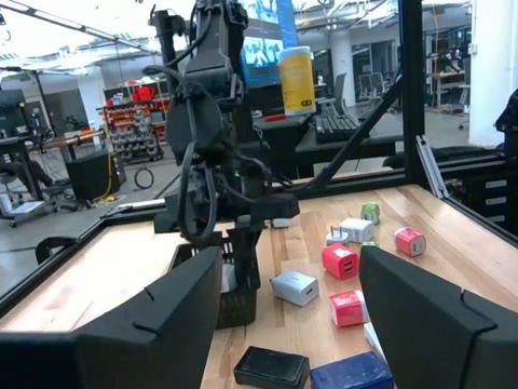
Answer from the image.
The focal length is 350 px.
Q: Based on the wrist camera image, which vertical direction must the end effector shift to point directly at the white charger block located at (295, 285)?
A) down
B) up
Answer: A
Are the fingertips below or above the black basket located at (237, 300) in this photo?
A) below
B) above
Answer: B
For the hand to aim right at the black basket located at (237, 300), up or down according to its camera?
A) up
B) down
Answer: B
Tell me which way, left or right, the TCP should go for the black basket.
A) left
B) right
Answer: A
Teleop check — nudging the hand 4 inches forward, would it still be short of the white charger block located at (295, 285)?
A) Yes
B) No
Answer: A
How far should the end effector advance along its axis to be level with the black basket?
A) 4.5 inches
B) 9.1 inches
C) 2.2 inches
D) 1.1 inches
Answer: B
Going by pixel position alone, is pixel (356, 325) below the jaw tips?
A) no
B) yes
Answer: B
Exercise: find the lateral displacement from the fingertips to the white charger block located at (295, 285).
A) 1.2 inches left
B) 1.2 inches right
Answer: B
